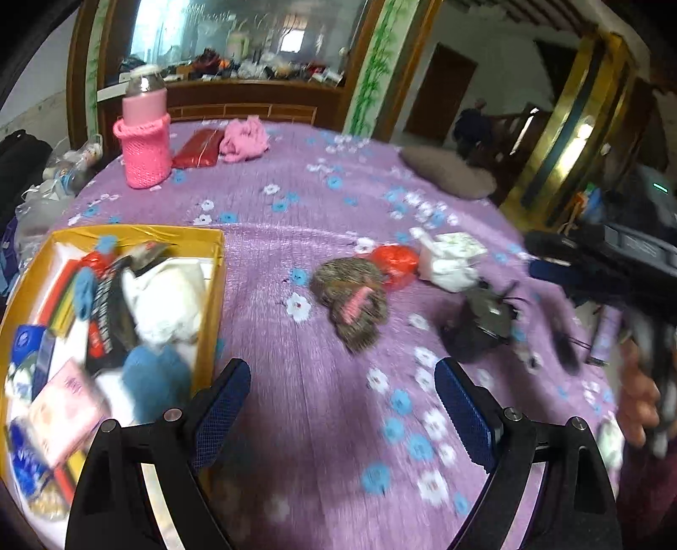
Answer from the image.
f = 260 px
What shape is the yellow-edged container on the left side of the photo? Rectangular
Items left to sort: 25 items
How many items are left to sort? There are 25 items left to sort.
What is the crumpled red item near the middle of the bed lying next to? It is next to a fuzzy brown item and a crumpled white item.
Work out how far point (196, 304) is from the camera's viewpoint. (in millimeters) Use a full sentence. The depth at point (196, 304) is 161 mm.
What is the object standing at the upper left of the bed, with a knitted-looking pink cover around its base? It is a bottle with a pale cap.
What's nearer the camera in this picture, the yellow box at pixel (126, 234) or the purple flowered bedspread at pixel (321, 220)? Use a full sentence. Out of the yellow box at pixel (126, 234) and the purple flowered bedspread at pixel (321, 220), closest to the camera is the yellow box.
I'm trying to figure out if point (326, 229) or point (501, 251) is closer to the camera. Which? Use a full sentence. Out of point (326, 229) and point (501, 251), closest to the camera is point (326, 229).
Find the depth of point (498, 98). (in millimeters) Use a full sentence. The distance between the camera and point (498, 98) comes out to 2807 mm.
